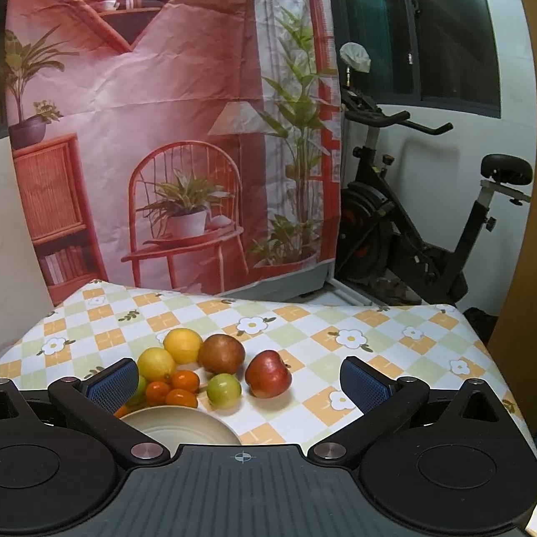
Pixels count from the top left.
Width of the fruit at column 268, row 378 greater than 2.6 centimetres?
Yes.

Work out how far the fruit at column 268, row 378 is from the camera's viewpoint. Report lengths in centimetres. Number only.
38.8

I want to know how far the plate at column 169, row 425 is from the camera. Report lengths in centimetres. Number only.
36.8

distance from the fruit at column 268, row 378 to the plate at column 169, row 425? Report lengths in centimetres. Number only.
14.4

